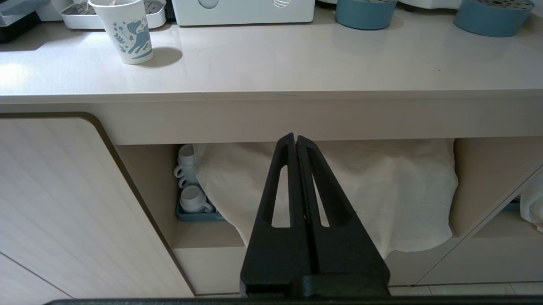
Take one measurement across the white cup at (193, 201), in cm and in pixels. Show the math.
True size ~ 8.3 cm
Edges: (184, 188), (201, 213)
Size in the image = sqrt((201 - 184)**2 + (213 - 188)**2) = 30 px
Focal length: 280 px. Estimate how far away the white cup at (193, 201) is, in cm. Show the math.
Depth = focal length * true size / size in the image = 280 * 8.3 / 30 = 77.5 cm
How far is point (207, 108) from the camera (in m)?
0.413
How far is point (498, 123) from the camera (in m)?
0.463
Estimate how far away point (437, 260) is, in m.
0.879
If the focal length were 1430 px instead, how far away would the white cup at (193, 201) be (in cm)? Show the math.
Depth = focal length * true size / size in the image = 1430 * 8.3 / 30 = 395.6 cm
